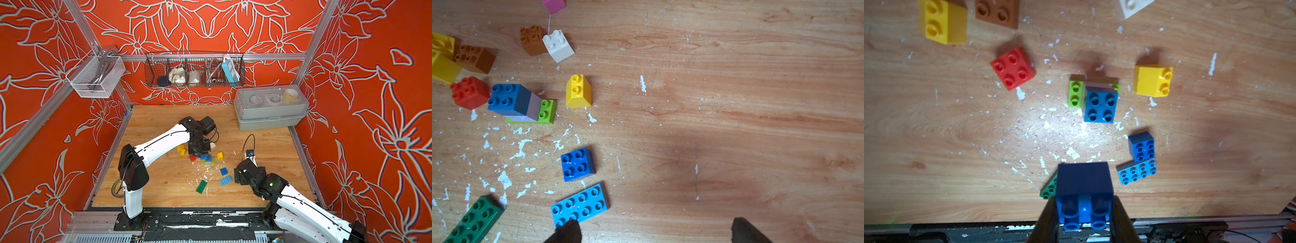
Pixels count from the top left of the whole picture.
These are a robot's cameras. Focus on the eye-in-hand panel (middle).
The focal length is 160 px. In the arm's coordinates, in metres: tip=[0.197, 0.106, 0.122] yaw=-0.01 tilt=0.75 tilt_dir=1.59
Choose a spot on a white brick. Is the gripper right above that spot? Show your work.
White brick: pixel (558, 46)
Where the gripper would land: (659, 205)
Offset right in the picture ≈ -0.151 m
Offset up in the picture ≈ 0.209 m
Picture right, in the arm's axes = (cos(yaw), sin(yaw)) = (cos(-0.01), sin(-0.01)) = (1.000, -0.010)
Picture up, in the arm's axes = (-sin(yaw), cos(yaw)) = (0.010, 1.000)
Move = offset right · picture right + offset up · picture up = -0.151 · (1.000, -0.010) + 0.209 · (0.010, 1.000) = (-0.149, 0.211) m
Goal = tip + move = (0.197, 0.106) + (-0.149, 0.211) = (0.048, 0.317) m
Distance to move = √((-0.149)² + 0.211²) = 0.258 m
Lined up (within 0.02 m)? 0.258 ≥ 0.02, so no
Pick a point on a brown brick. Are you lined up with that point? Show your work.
Brown brick: pixel (475, 58)
Where the gripper would land: (659, 205)
Offset right in the picture ≈ -0.276 m
Offset up in the picture ≈ 0.191 m
Picture right, in the arm's axes = (cos(yaw), sin(yaw)) = (cos(-0.01), sin(-0.01)) = (1.000, -0.010)
Picture up, in the arm's axes = (-sin(yaw), cos(yaw)) = (0.010, 1.000)
Move = offset right · picture right + offset up · picture up = -0.276 · (1.000, -0.010) + 0.191 · (0.010, 1.000) = (-0.274, 0.194) m
Goal = tip + move = (0.197, 0.106) + (-0.274, 0.194) = (-0.077, 0.300) m
Distance to move = √((-0.274)² + 0.194²) = 0.336 m
Lined up (within 0.02 m)? 0.336 ≥ 0.02, so no
